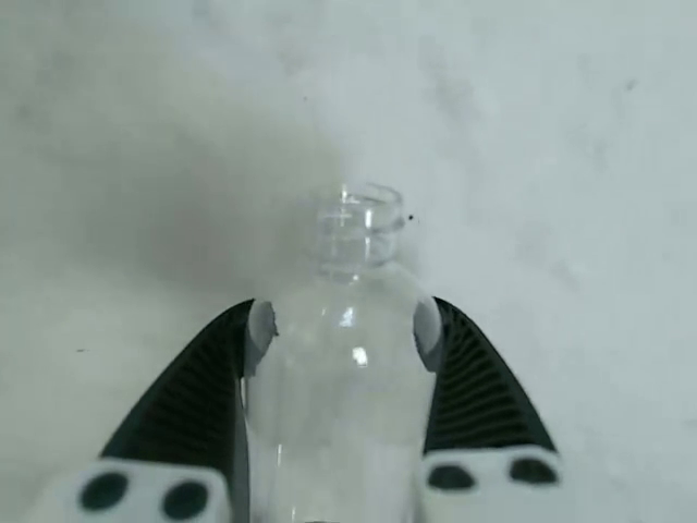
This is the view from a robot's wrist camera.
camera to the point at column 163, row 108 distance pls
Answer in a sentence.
The depth is 11.7 centimetres.
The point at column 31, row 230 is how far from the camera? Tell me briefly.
Looks like 13.5 centimetres.
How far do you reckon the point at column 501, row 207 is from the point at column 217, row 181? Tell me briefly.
Best guess: 7.1 centimetres.
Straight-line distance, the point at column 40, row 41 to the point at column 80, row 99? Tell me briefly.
About 1.4 centimetres apart.
